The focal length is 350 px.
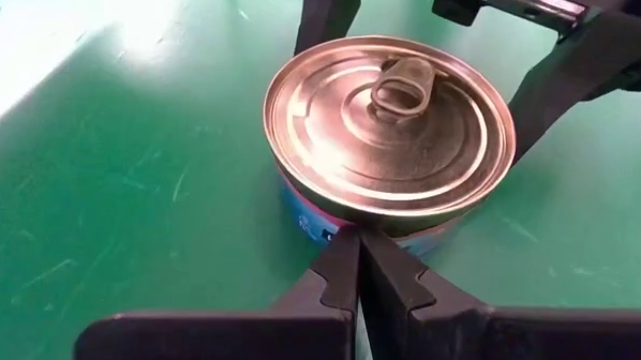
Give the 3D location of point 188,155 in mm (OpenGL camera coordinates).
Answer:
(-62, 11, -164)

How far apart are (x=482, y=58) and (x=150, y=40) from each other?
21.1 centimetres

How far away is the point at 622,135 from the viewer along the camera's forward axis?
17.9 centimetres

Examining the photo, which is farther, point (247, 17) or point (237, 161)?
point (247, 17)

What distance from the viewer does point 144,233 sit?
139 millimetres

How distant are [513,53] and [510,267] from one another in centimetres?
15.5

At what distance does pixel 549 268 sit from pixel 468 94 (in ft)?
0.249

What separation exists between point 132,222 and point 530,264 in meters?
0.160

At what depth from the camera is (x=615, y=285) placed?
13.0 centimetres

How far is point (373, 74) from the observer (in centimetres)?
12.7

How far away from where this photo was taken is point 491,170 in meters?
0.106

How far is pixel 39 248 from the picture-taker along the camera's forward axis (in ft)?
0.440

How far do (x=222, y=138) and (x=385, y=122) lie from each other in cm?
8.8

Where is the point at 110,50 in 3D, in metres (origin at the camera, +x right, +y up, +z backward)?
(-0.127, 0.078, -0.212)

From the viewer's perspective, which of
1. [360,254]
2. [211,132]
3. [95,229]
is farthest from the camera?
[211,132]

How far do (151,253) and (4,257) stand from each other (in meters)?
0.053

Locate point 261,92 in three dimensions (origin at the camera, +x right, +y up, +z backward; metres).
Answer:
(-0.032, 0.048, -0.191)

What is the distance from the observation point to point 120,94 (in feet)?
0.616

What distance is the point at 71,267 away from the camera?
5.11 inches

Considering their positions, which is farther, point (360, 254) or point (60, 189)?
point (60, 189)

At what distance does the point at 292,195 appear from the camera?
0.398 feet

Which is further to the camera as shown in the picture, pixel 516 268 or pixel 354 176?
pixel 516 268

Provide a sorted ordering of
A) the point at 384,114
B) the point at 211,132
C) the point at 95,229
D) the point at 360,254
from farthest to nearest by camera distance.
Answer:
the point at 211,132, the point at 95,229, the point at 384,114, the point at 360,254
